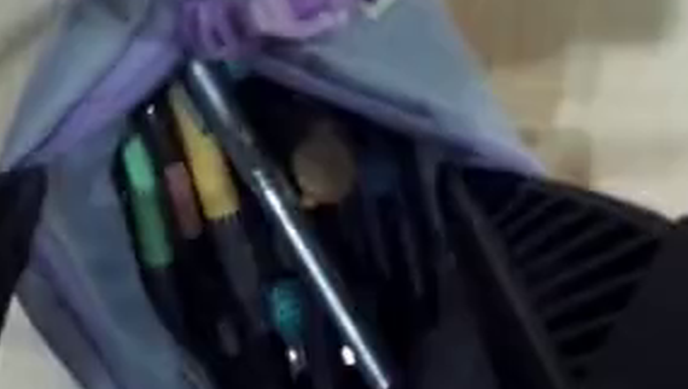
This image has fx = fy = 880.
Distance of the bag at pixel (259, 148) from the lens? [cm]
23.4 cm

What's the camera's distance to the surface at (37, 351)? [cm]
30.2 cm

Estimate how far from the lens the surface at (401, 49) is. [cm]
20.9 cm

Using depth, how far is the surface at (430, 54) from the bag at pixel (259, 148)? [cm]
5.3 cm

